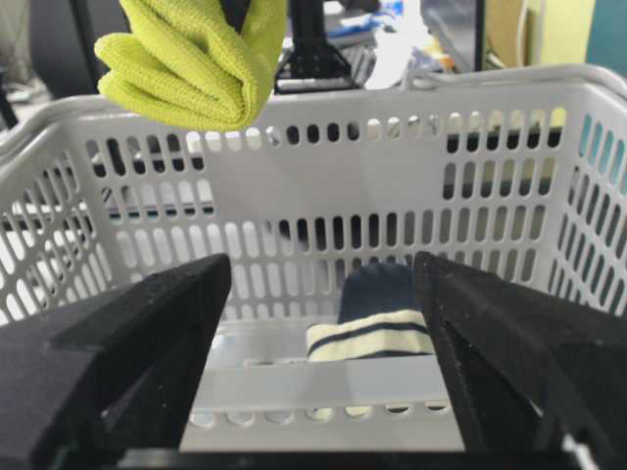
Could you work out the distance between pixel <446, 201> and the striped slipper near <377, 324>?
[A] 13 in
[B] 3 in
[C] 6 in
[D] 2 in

[C] 6 in

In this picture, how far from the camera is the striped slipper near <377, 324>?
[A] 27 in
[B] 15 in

[B] 15 in

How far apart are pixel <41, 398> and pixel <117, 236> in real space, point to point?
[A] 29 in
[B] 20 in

[B] 20 in

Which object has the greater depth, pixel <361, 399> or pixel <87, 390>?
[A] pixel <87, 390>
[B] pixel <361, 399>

[B] pixel <361, 399>

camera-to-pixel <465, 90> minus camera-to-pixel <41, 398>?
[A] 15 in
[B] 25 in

[A] 15 in

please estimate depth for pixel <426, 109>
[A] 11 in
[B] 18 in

[B] 18 in

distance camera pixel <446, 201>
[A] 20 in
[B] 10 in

[A] 20 in

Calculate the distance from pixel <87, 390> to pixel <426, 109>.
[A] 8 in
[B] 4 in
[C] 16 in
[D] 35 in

[C] 16 in

